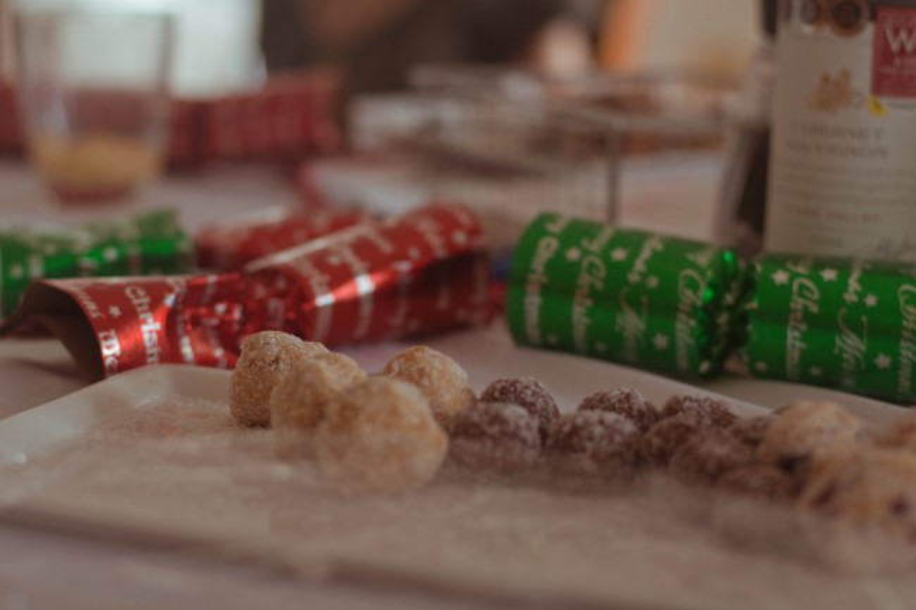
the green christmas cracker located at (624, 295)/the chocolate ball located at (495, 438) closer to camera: chocolate ball
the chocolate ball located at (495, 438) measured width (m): 0.028
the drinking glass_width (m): 0.086
